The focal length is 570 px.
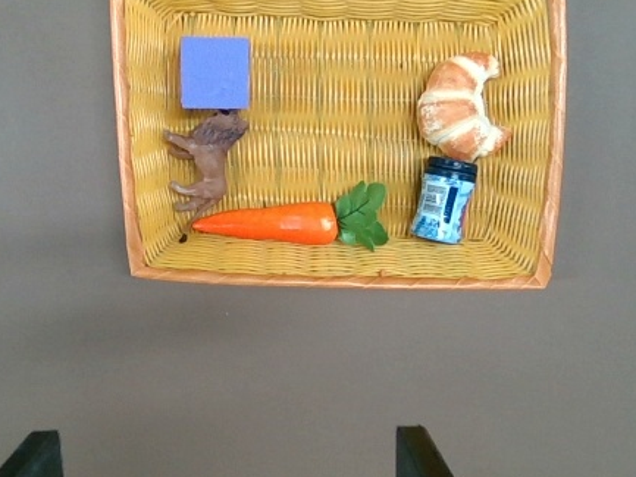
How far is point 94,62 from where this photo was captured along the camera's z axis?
21.37 inches

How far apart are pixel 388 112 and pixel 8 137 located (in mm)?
385

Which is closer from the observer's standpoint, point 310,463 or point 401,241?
point 401,241

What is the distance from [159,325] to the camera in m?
0.591

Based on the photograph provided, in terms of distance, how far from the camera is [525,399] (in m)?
0.629

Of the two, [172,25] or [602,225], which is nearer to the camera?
[172,25]

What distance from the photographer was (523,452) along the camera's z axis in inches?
25.16

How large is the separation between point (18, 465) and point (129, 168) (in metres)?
0.406

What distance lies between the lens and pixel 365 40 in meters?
0.553

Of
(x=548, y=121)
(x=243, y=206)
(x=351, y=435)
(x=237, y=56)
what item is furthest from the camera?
(x=351, y=435)

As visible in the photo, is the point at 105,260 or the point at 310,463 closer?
the point at 105,260

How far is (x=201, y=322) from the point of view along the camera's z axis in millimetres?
594

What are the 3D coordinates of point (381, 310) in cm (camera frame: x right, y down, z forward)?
(6.5, 7.5, 60.3)

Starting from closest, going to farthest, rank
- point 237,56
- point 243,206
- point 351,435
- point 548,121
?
point 237,56 → point 548,121 → point 243,206 → point 351,435

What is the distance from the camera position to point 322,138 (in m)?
0.567

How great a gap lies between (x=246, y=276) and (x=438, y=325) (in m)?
0.216

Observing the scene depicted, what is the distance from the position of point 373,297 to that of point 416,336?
0.063 m

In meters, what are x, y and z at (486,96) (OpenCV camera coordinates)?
(0.164, -0.139, 0.567)

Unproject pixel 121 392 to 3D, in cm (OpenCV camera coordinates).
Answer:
(-21.3, 16.7, 60.1)

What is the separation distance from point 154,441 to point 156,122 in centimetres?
34.4

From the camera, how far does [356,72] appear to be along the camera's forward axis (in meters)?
0.558

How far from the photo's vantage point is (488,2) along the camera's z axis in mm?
525

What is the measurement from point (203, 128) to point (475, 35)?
0.276m
